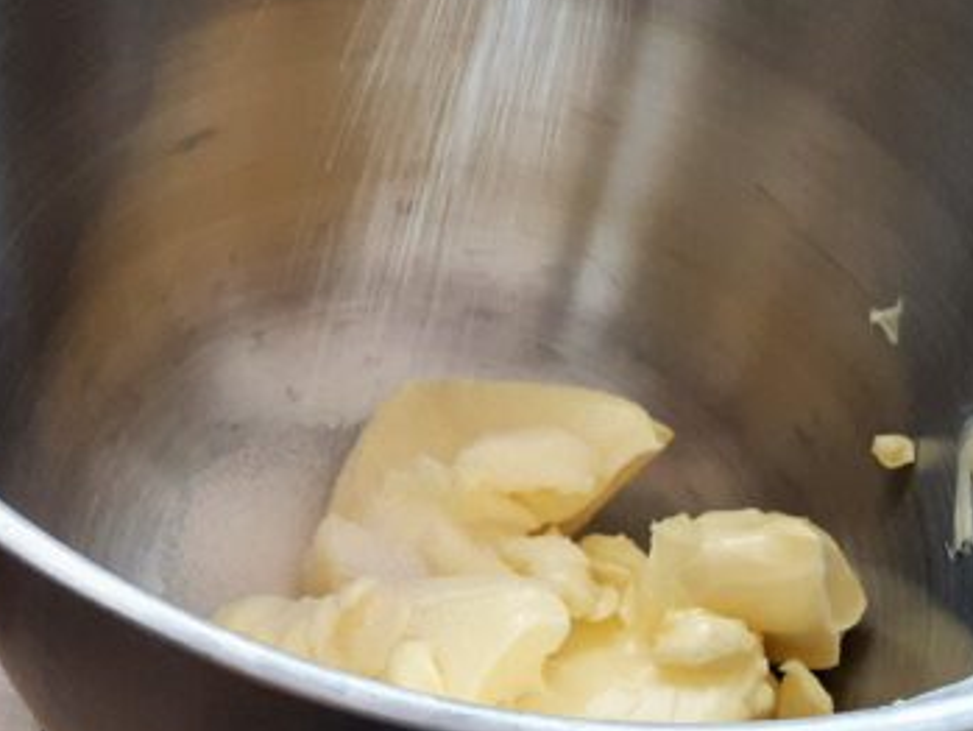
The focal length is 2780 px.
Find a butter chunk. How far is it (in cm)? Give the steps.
Location: (547, 590)
Opposite edges: (319, 528), (854, 623)
Apparent span = sqrt((854 - 319)^2 + (623 - 528)^2) = 543 px
Actual span: about 11.5 cm
Distance from the camera = focal length * actual span / apparent span = 2780 * 11.5 / 543 = 58.9 cm
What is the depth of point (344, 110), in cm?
67.3
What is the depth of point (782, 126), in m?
0.64
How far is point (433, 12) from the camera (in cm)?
66.3
